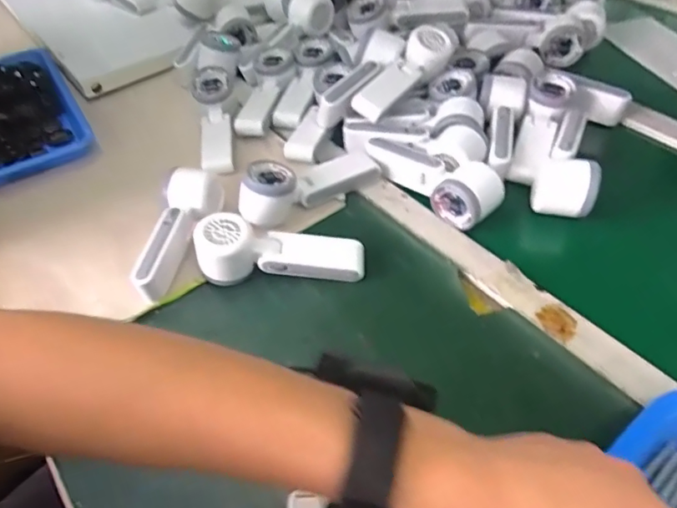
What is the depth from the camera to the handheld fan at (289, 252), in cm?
50.4
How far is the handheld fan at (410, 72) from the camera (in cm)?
62.8
